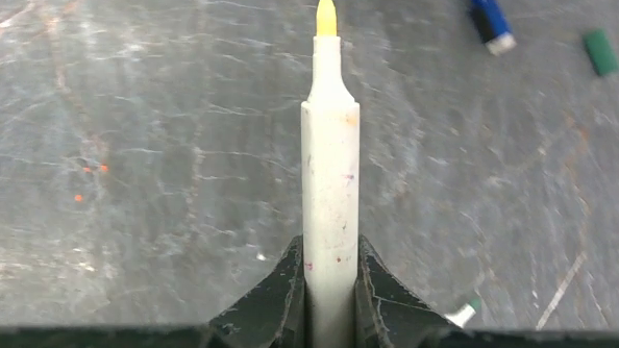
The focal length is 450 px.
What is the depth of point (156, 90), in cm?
19.3
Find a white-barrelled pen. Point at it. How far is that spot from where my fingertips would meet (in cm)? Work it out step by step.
Where the fingertips would meet: at (332, 245), depth ≈ 15.0 cm
White-barrelled pen: at (328, 114), depth ≈ 9.0 cm
Forward = object depth - fingertip depth = 9.0 - 15.0 = -6.0 cm
Right of the fingertips ≈ 0.0 cm
Down from the fingertips ≈ -3.3 cm
Distance = √(forward² + right² + down²) = √((-6.0)² + 0.0² + (-3.3)²) = 6.8 cm
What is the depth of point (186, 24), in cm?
19.8
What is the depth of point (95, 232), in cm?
18.2
